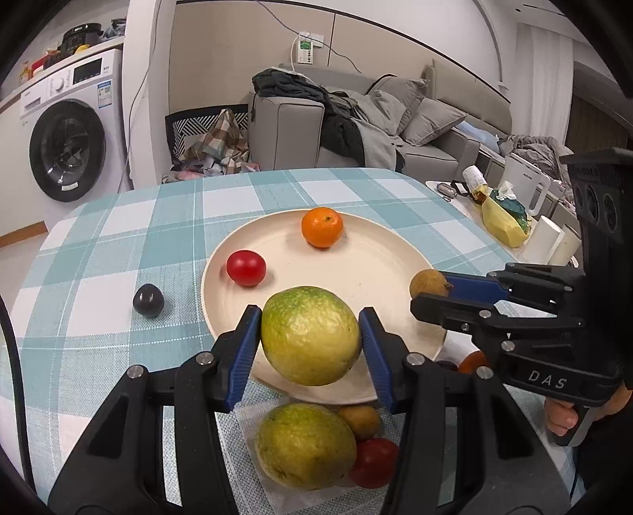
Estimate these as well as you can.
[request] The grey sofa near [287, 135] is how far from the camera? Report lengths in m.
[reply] 0.958
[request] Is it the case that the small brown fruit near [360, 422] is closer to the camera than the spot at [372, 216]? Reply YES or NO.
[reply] YES
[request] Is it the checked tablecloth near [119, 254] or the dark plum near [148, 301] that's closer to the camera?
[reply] dark plum
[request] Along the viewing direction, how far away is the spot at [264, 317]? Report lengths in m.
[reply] 0.101
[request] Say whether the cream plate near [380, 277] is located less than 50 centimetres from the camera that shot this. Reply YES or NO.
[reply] YES
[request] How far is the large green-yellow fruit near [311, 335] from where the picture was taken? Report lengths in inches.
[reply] 3.4
